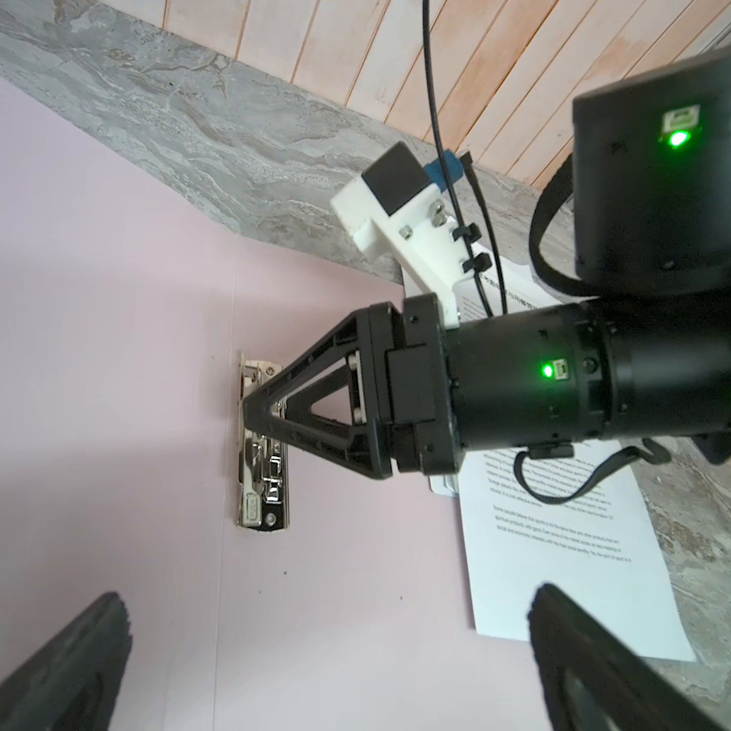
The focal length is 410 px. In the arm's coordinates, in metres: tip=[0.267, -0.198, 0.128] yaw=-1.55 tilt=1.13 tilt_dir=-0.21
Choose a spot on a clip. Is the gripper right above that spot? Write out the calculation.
Clip: at (262, 468)
Going straight down, the gripper lands at: (209, 648)
Offset right in the image ≈ 0.015 m
Offset up in the image ≈ 0.078 m
Image right, in the arm's axes = (cos(yaw), sin(yaw)) = (cos(-1.55), sin(-1.55)) = (0.021, -1.000)
Image up, in the arm's axes = (-sin(yaw), cos(yaw)) = (1.000, 0.021)
Move = offset right × image right + offset up × image up = 0.015 × (0.021, -1.000) + 0.078 × (1.000, 0.021) = (0.078, -0.013) m
Target = tip + move = (0.267, -0.198) + (0.078, -0.013) = (0.345, -0.211) m
Length of the move = √(0.078² + (-0.013)²) = 0.079 m
Lined up (within 0.02 m)? 0.079 ≥ 0.02, so no
